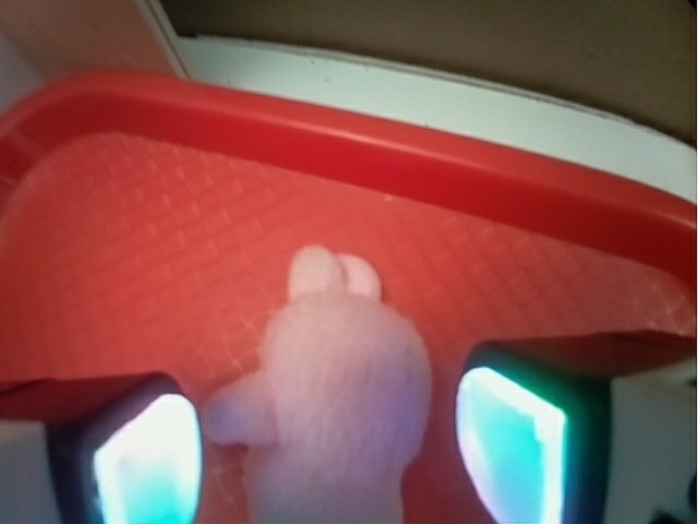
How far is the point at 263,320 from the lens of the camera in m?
0.150

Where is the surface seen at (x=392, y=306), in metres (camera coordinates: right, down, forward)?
(0.025, 0.016, 0.148)

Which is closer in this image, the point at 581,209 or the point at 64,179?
the point at 581,209

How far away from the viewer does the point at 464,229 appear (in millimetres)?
154

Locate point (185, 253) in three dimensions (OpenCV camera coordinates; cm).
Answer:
(-6.6, -0.6, 16.2)

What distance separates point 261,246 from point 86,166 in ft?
0.353

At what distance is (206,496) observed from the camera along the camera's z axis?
0.428ft

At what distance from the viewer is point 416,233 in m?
0.156

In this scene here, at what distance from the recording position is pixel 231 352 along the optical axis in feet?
0.485

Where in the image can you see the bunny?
[340,382]

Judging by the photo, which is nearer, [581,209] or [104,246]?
[581,209]

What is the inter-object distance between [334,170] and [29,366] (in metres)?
0.165

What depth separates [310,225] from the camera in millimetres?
161

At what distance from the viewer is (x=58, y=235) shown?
0.170m

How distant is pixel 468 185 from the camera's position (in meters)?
0.145

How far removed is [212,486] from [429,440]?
3.29 inches

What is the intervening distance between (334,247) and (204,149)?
83mm
